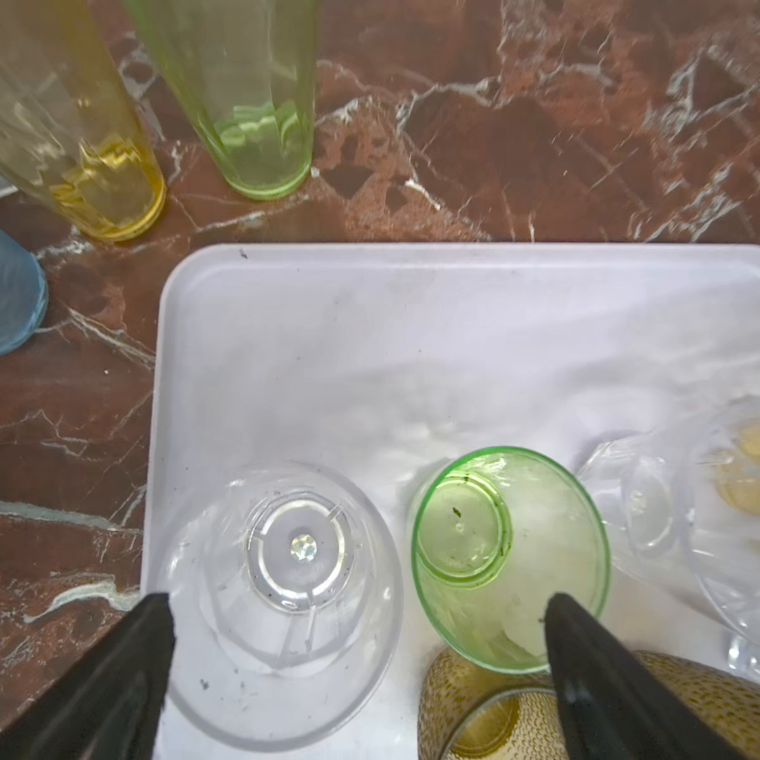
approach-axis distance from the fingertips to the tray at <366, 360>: 16cm
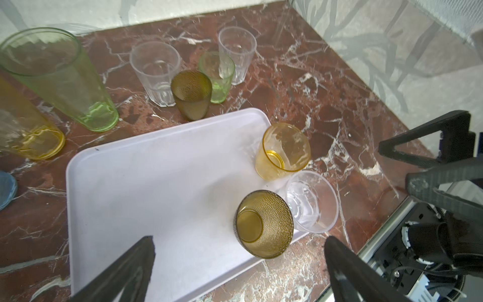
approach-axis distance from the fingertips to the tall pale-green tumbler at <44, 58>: 21cm
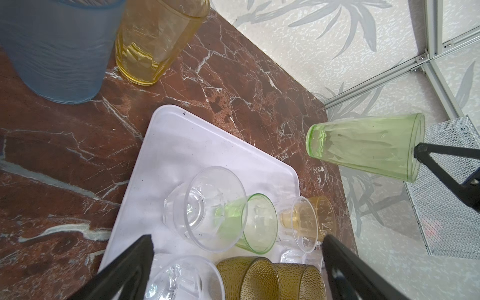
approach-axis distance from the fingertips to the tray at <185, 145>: 19cm
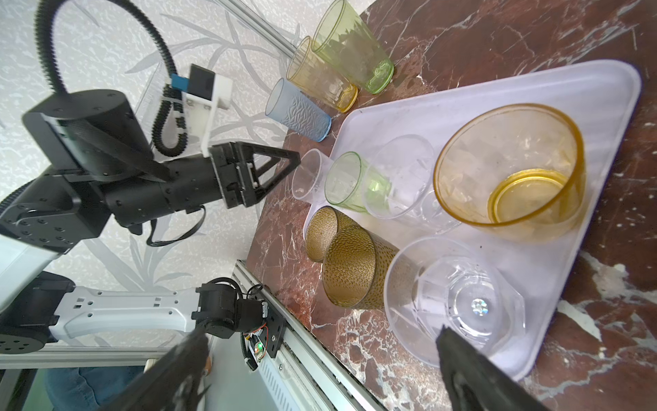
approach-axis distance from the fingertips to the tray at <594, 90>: 16cm
